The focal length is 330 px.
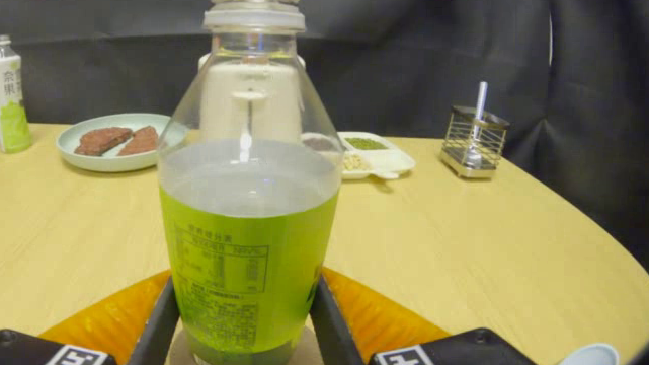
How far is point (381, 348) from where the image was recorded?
3.64 inches

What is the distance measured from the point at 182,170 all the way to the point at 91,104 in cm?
64.0

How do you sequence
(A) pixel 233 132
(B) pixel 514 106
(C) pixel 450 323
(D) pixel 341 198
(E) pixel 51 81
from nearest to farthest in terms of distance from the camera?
(A) pixel 233 132, (C) pixel 450 323, (D) pixel 341 198, (E) pixel 51 81, (B) pixel 514 106

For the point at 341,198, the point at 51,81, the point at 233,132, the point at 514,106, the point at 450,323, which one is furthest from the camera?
the point at 514,106

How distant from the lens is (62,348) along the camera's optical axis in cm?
5.8

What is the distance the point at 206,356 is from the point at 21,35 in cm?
77.0

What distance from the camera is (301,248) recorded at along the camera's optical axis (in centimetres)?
10.3

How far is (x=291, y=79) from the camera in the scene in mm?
96

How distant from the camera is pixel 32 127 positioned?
418 millimetres

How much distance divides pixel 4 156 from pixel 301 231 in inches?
19.72

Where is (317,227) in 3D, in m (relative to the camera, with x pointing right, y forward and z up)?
(-0.002, 0.105, -0.017)

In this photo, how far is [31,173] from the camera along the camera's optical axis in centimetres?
28.9

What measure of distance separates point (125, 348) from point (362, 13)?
28.53 inches

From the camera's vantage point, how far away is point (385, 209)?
0.370 m

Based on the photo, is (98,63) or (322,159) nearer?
(322,159)

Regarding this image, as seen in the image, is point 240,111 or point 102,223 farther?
point 102,223

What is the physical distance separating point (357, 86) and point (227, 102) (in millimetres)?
641

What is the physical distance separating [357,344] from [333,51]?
25.75 inches

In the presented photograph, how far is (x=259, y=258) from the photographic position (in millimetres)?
96

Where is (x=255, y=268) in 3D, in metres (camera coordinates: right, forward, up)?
(-0.020, 0.097, -0.031)

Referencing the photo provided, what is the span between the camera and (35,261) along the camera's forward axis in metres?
0.181

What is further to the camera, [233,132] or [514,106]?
[514,106]

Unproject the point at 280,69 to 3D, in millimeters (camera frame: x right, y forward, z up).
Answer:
(-12, 94, 40)
